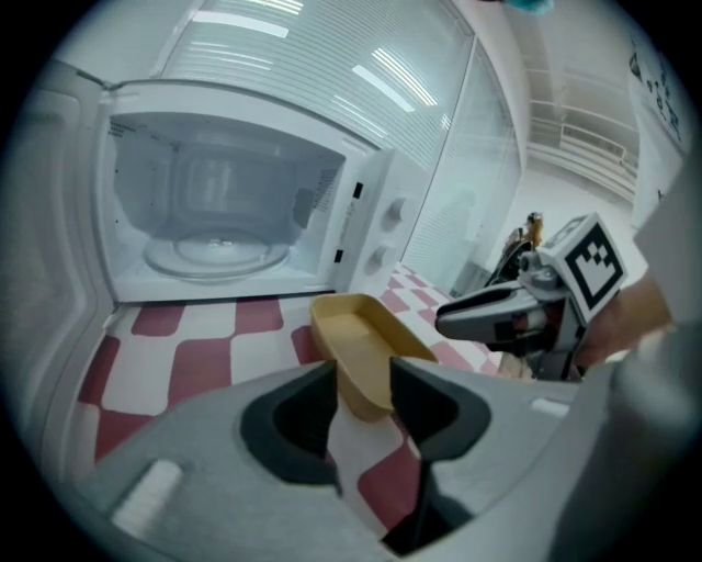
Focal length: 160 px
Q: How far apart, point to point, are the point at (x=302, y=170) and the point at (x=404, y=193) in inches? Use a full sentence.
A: A string stretched from the point at (x=302, y=170) to the point at (x=404, y=193) would measure 10.4 inches.
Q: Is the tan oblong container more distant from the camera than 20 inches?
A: no
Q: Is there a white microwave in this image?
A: yes
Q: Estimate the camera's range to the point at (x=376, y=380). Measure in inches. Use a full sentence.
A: Measured from the camera, the point at (x=376, y=380) is 7.1 inches away.
